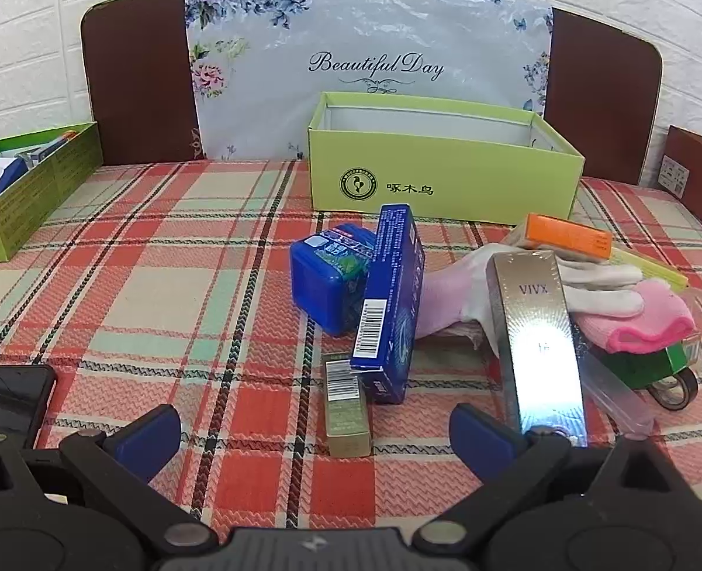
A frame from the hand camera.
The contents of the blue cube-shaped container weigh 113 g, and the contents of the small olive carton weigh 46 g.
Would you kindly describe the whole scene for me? A table with a plaid cloth holds a cluster of small cartons, a blue container and a pair of gloves, with a larger green box behind them. Two dark gripper devices are at the bottom of the view, and a phone lies at the left edge. Behind the table are brown chair backs and a floral sheet in front of a white brick-patterned wall.
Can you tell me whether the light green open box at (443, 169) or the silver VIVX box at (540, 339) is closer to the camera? The silver VIVX box.
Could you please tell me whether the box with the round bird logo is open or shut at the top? Open at the top
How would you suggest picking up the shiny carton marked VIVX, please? Grip its sides gently, without crushing it
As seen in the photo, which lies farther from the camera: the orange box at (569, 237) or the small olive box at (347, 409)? The orange box.
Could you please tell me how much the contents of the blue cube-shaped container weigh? 113 g
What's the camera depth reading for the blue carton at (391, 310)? About 23.2 centimeters.
